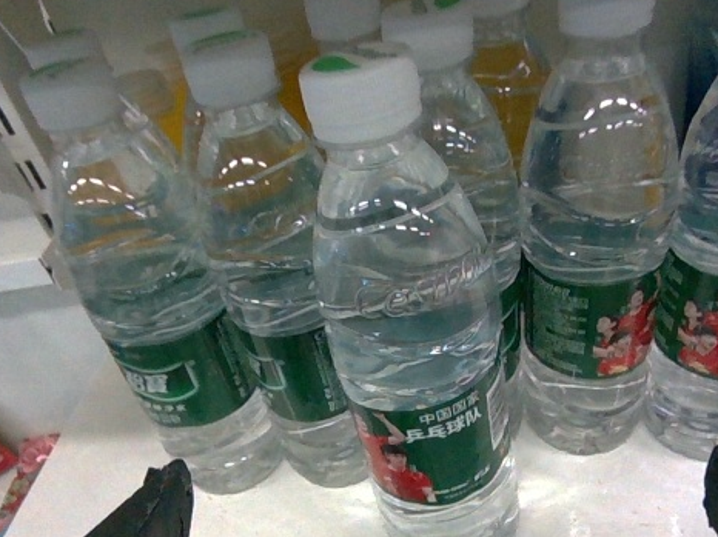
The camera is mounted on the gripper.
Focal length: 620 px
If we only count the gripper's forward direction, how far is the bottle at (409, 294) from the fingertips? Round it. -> 4 inches
